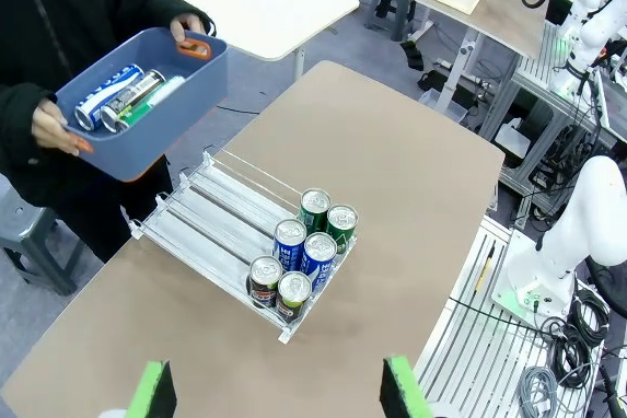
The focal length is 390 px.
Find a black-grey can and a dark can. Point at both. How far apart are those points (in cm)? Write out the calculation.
Black-grey can: at (266, 268), depth ≈ 60.9 cm
Dark can: at (294, 285), depth ≈ 59.8 cm
Offset across the image ≈ 5.0 cm
Depth offset = 60.9 − 59.8 = 1.1 cm
Straight-line distance = √(offset across the image² + depth offset²) = √(5.0² + 1.1²) = 5.1 cm
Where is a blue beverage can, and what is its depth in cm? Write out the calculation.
Location: (290, 232)
Opposite edges: (273, 244), (303, 246)
Span in pixels = √((303 − 273)² + (246 − 244)²) = 30 px
Physical span ≈ 4.7 cm
Distance = focal length × physical span ÷ span in pixels = 390 × 4.7 ÷ 30 = 61.1 cm
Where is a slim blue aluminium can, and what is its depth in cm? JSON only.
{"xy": [88, 109], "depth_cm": 56.4}
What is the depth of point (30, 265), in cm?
160.4
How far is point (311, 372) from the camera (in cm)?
65.4
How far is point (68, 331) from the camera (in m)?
0.660
